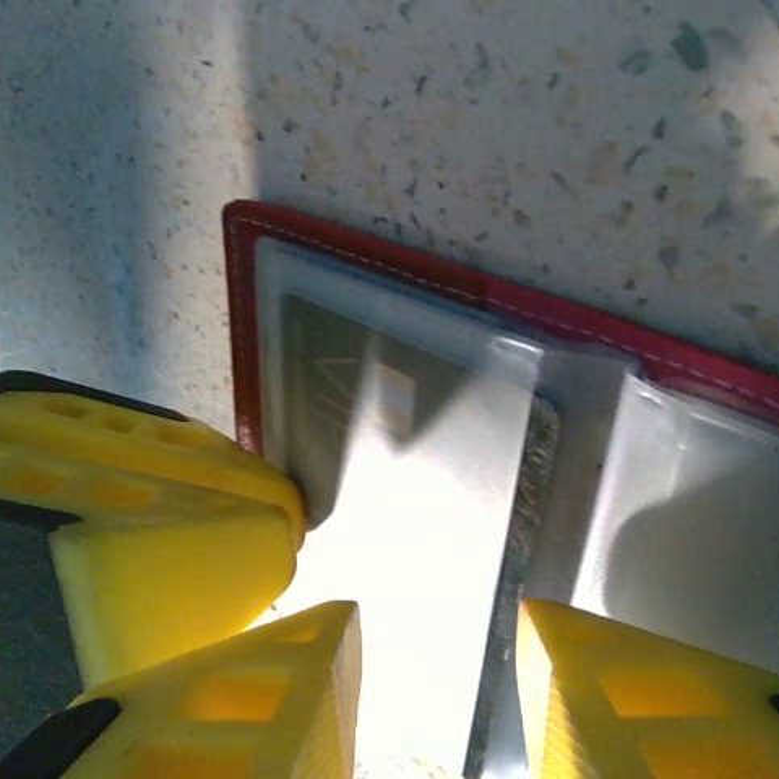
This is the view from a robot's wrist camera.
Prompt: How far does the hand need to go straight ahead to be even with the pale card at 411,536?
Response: 0.8 inches

